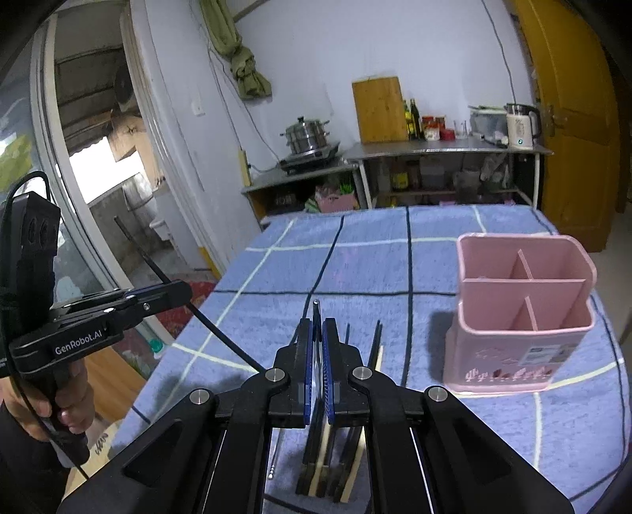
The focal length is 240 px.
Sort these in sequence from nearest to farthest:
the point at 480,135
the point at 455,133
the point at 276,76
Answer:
the point at 480,135, the point at 455,133, the point at 276,76

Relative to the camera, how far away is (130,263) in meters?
2.84

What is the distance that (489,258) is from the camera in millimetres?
199

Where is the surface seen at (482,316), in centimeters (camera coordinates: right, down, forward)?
(15.8, 4.7, 18.5)

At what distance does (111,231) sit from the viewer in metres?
2.54

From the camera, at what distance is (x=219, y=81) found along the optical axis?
1140 millimetres

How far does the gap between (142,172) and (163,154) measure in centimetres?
206.5

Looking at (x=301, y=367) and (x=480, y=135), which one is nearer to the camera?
(x=301, y=367)

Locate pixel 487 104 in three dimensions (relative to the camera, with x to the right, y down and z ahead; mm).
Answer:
(1096, -1018, 980)

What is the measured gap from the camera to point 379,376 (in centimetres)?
7.4

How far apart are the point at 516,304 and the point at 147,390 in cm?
52.9

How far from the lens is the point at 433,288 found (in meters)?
0.33

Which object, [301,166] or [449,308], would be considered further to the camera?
[301,166]

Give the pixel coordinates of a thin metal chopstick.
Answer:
(316, 316)

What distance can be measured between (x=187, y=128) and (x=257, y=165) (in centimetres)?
58.8

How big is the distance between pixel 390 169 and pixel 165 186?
1.63 m

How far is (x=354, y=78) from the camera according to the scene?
1.20 meters

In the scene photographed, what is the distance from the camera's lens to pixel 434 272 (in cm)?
35.9
